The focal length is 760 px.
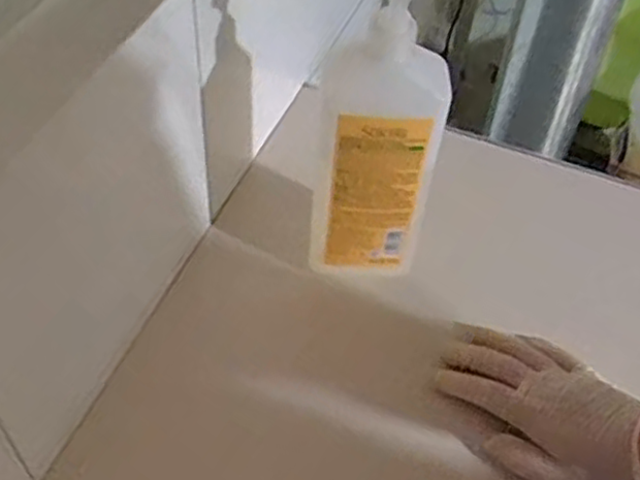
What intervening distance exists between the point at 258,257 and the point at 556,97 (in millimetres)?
540

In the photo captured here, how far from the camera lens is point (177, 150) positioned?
0.537 meters

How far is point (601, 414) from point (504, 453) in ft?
0.234

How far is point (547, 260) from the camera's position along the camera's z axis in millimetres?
826

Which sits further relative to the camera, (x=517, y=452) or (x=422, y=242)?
(x=422, y=242)

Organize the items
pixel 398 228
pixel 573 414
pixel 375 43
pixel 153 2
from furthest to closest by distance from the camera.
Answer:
pixel 398 228 → pixel 573 414 → pixel 375 43 → pixel 153 2

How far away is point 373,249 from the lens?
1.943ft

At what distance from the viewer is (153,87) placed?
0.468 metres

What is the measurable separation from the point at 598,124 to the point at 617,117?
0.062 metres

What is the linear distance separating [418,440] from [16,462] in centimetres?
26.9

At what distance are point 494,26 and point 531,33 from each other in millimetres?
634

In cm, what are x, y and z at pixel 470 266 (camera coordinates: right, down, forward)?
(17.3, 3.1, 86.9)

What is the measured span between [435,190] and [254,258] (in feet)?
0.849

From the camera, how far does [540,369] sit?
0.550 metres

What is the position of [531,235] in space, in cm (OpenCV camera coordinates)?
(22.4, -0.4, 80.0)

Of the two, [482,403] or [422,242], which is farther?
[422,242]

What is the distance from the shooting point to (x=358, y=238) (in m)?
0.583

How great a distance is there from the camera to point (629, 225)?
75.5 centimetres

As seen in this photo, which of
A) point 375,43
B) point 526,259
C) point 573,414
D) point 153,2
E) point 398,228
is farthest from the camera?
point 526,259

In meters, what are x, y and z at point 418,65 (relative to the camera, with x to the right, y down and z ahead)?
(0.063, -0.112, 0.482)

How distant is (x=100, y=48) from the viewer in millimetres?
351

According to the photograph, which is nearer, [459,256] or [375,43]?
[375,43]

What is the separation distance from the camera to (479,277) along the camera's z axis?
87.5cm
